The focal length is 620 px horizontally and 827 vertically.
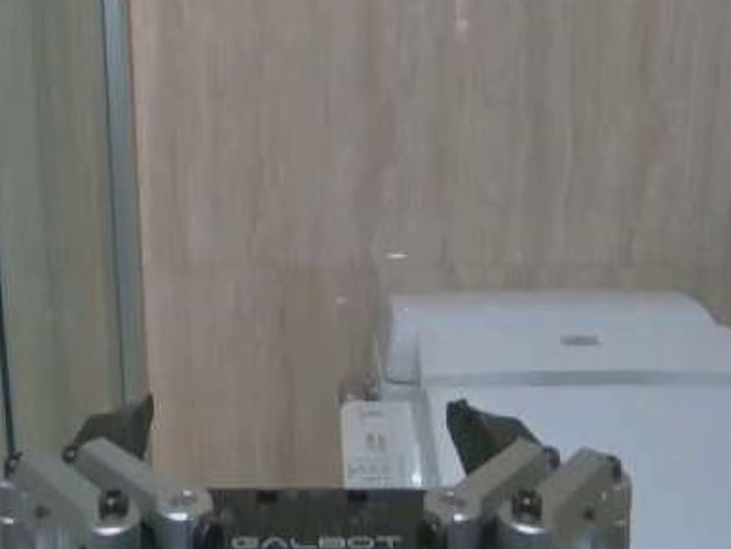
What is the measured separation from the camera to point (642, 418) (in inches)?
27.13

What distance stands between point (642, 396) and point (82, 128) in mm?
758

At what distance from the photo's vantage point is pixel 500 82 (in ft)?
3.16

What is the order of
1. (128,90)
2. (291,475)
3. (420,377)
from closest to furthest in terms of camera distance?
1. (420,377)
2. (128,90)
3. (291,475)

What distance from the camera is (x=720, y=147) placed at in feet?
3.33

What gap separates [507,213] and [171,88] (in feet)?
1.80

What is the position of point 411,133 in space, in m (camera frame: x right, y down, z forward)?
(0.064, -0.165, 0.963)

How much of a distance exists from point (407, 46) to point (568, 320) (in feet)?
1.23

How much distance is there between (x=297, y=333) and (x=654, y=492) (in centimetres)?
52.1

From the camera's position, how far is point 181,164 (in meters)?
0.93

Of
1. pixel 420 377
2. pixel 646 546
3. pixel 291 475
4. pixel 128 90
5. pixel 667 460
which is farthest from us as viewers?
pixel 291 475

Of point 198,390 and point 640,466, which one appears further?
point 198,390

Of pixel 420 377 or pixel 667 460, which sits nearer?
pixel 667 460

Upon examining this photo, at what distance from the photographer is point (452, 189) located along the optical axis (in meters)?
0.99

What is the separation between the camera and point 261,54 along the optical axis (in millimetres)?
917

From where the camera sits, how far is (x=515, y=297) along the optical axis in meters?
0.93

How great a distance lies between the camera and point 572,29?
960 millimetres

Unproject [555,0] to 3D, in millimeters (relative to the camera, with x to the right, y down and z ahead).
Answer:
(278, -310, 949)

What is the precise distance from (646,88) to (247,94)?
0.61 metres

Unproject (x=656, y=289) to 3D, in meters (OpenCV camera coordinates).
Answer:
(0.452, 0.015, 1.048)

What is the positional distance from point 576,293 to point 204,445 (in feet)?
1.98

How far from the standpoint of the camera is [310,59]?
3.037 ft

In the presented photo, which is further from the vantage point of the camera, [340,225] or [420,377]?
[340,225]
